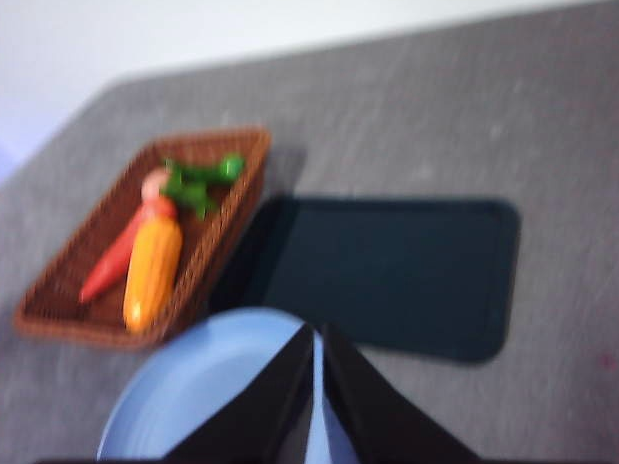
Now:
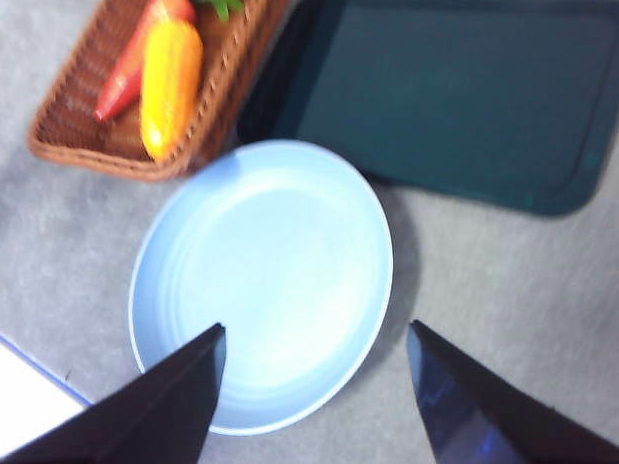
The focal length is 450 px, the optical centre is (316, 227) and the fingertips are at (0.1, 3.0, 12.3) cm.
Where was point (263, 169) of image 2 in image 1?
[231, 336]
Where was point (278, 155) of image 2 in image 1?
[246, 323]
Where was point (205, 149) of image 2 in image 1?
[181, 319]
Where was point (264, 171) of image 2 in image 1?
[232, 337]
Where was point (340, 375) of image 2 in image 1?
out of view
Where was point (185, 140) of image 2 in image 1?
[163, 313]
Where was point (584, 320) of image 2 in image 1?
[512, 453]
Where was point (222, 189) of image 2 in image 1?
[192, 356]
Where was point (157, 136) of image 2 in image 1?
[138, 311]
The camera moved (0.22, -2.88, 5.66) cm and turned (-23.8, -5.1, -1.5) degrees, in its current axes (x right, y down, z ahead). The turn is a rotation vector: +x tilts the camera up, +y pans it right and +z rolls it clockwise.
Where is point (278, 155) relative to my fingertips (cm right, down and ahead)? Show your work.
Same point in image 1: (246, 323)
Lens distortion: small
Without the rotation = (246, 323) rotated by (23.8, 5.1, 1.5) degrees = (287, 132)
Disparity in y = 132 - 155 = -23 px
Pixels from centre = 132 - 227 = -95 px
Depth = (focal length * move down - pixels from centre * move ahead) / disparity = (450 * (-2.88) - (-95) * 5.66) / (-23) = (-1296 - (-537.7)) / (-23) = -758.3 / (-23) = 33.0 cm
Right of the camera = (x - centre x) * depth / focal length = (278 - 316) * 33.0 / 450 = -2.8 cm
Down from the camera = (y - centre y) * depth / focal length = (155 - 227) * 33.0 / 450 = -5.3 cm
From the fingertips = (right, down, depth) - fingertips = (-2.8, -5.3, 33.0) - (0.1, 3.0, 12.3) = (-2.9, -8.3, 20.7) cm
Between the fingers? no
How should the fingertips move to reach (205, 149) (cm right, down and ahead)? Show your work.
Same point in image 1: (181, 319)
Lens distortion: small
Without the rotation = (181, 319) rotated by (23.8, 5.1, 1.5) degrees = (224, 126)
Disparity in y = 126 - 149 = -23 px
Pixels from centre = 126 - 227 = -101 px
Depth = (focal length * move down - pixels from centre * move ahead) / disparity = (450 * (-2.88) - (-101) * 5.66) / (-23) = (-1296 - (-571.66)) / (-23) = -724.34 / (-23) = 31.5 cm
Right of the camera = (x - centre x) * depth / focal length = (205 - 316) * 31.5 / 450 = -7.8 cm
Down from the camera = (y - centre y) * depth / focal length = (149 - 227) * 31.5 / 450 = -5.5 cm
From the fingertips = (right, down, depth) - fingertips = (-7.8, -5.5, 31.5) - (0.1, 3.0, 12.3) = (-7.9, -8.5, 19.2) cm
Between the fingers? no
